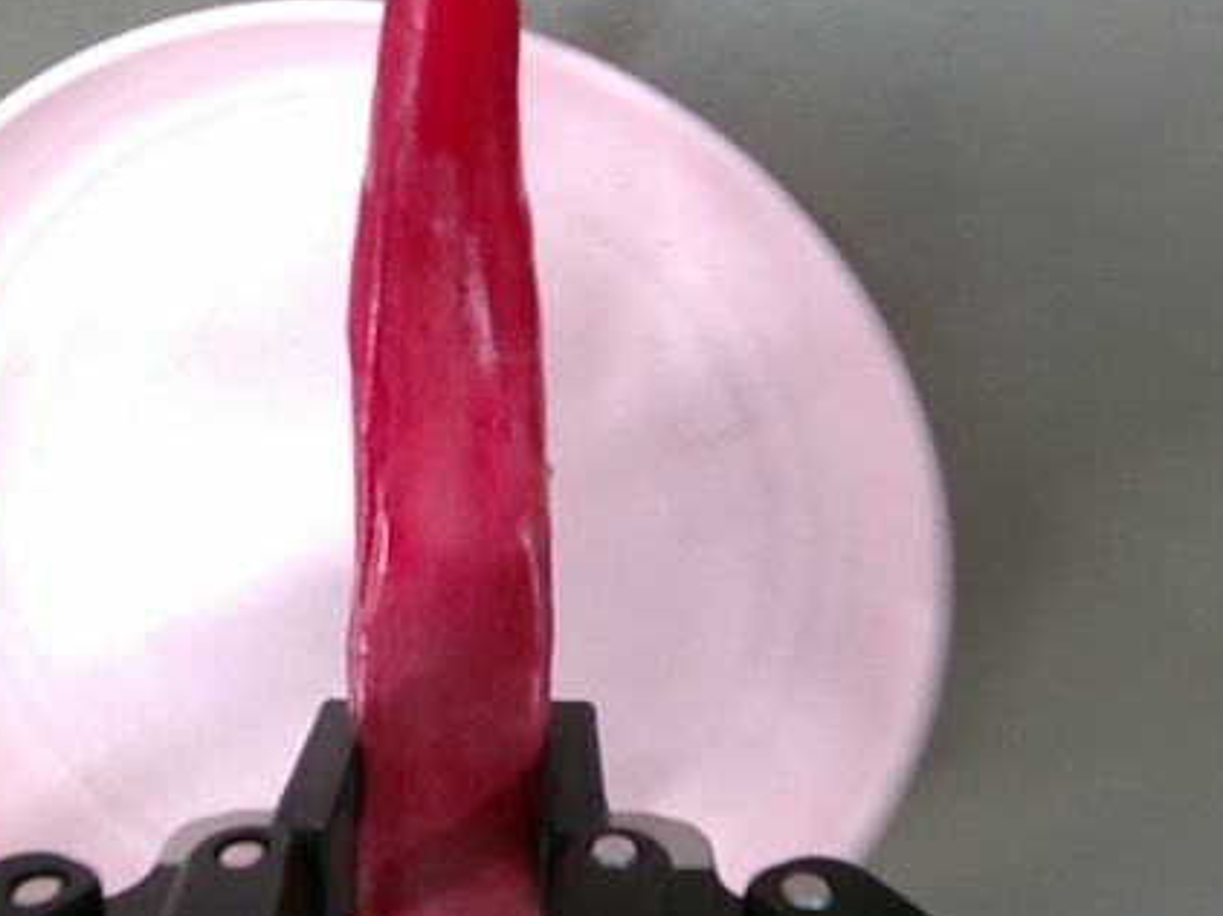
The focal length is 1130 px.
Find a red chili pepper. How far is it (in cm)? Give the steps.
Pixel: (453, 621)
Endpoints: (354, 405), (542, 406)
Span in pixels = sqrt((542 - 354)^2 + (406 - 405)^2) = 188 px
Real span: about 2.2 cm
Distance from the camera = focal length * real span / span in pixels = 1130 * 2.2 / 188 = 13.2 cm
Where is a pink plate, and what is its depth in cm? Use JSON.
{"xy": [82, 430], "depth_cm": 21.4}
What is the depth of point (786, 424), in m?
0.187
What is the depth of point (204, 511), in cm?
21.5
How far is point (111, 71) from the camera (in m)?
0.178
